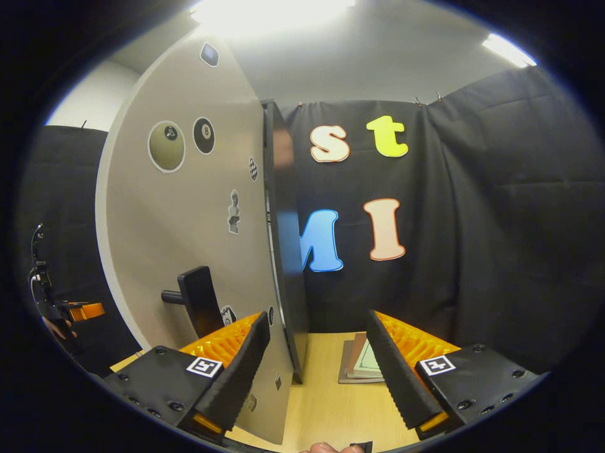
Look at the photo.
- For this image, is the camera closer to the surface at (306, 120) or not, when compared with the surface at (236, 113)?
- No
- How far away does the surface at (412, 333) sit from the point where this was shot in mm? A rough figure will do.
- About 96 mm.
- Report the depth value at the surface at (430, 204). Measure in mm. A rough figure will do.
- 806 mm or so.
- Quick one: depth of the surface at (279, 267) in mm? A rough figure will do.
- Approximately 423 mm.
